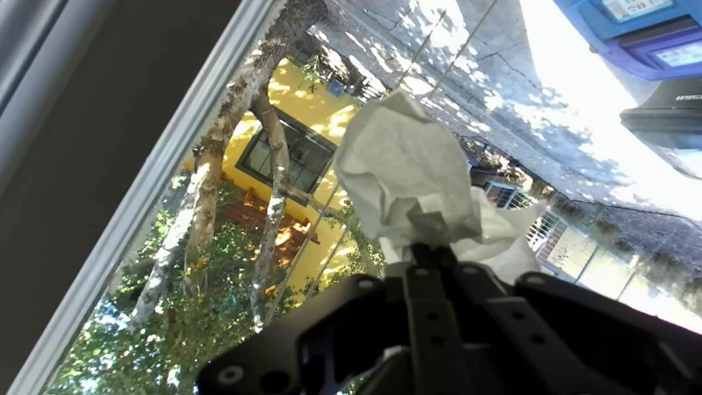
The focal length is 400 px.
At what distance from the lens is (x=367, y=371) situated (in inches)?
4.65

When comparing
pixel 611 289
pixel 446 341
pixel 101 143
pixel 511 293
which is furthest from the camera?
pixel 611 289

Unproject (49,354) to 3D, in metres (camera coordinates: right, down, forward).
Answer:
(-0.132, 0.067, 0.175)

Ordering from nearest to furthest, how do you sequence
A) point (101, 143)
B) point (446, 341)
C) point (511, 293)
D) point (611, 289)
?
point (446, 341) < point (511, 293) < point (101, 143) < point (611, 289)

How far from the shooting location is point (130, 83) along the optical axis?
0.154 metres

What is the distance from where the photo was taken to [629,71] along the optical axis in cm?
159.7

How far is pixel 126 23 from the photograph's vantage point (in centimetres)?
14.8

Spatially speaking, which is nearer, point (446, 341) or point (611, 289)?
point (446, 341)

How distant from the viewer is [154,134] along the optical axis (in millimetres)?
161

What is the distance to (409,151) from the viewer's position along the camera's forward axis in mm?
147

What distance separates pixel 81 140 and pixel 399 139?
0.120m

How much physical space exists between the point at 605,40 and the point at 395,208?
5.676ft

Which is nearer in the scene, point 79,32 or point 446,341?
point 446,341

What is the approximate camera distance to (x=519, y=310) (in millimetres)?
100

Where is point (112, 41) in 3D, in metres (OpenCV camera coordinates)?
(-0.089, -0.059, 0.148)

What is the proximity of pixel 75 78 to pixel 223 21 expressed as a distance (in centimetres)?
5.8

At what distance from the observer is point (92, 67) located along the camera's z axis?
0.486 ft

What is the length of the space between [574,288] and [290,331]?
83 millimetres

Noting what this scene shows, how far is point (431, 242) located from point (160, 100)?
4.68 inches

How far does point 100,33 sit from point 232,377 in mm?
133

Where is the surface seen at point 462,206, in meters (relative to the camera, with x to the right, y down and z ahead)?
(0.040, 0.002, 0.147)

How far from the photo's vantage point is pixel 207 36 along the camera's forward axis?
0.519 ft

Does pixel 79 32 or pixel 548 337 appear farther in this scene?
pixel 79 32
